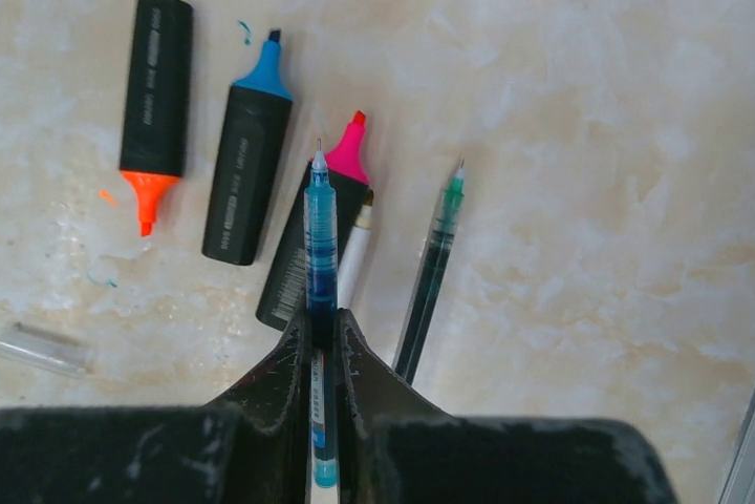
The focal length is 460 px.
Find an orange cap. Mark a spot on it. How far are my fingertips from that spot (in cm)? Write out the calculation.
Where the fingertips would meet: at (326, 318), depth ~ 14.9 cm
Orange cap: at (151, 184), depth ~ 19.5 cm
Ahead = object depth - fingertip depth = 19.5 - 14.9 = 4.6 cm
Right of the fingertips ~ -7.7 cm
Down from the fingertips ~ -5.1 cm
Distance = sqrt(ahead**2 + right**2 + down**2) = sqrt(4.6**2 + (-7.7)**2 + (-5.1)**2) = 10.3 cm
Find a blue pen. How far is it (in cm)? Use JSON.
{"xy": [321, 242], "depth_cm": 13.3}
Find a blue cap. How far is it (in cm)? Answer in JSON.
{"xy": [262, 81], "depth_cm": 18.6}
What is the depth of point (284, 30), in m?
0.196
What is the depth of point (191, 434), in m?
0.033
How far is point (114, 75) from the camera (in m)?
0.203
